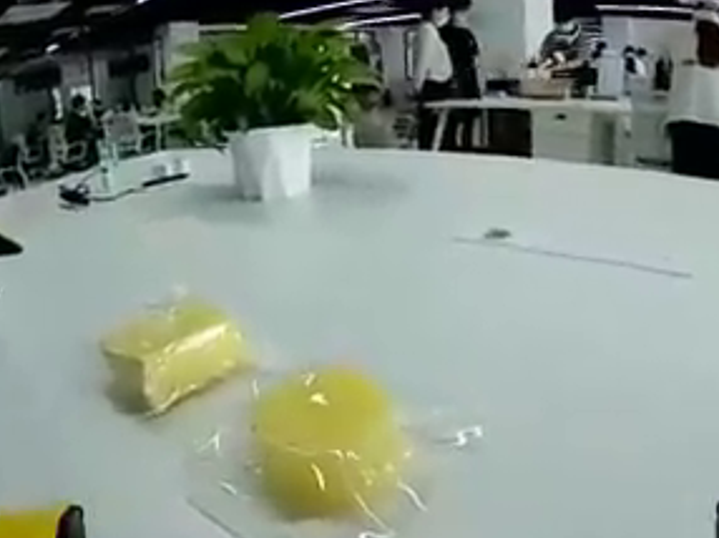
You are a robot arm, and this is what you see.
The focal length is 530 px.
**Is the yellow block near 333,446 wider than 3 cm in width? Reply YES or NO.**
YES

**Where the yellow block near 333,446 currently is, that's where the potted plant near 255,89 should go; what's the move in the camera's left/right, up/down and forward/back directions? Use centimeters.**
right 20.4 cm, down 39.0 cm, back 55.3 cm

